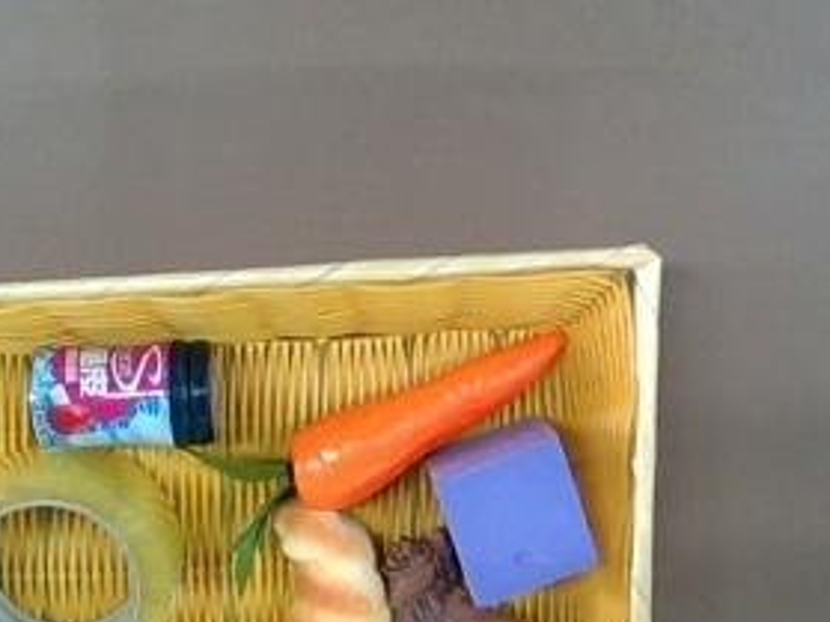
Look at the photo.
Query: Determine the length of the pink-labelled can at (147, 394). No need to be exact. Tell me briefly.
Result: Around 0.08 meters, longest side.
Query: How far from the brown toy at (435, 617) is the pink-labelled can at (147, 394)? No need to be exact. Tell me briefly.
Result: About 0.17 meters.
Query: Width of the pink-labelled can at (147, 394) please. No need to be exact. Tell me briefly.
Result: 0.04 meters, roughly.
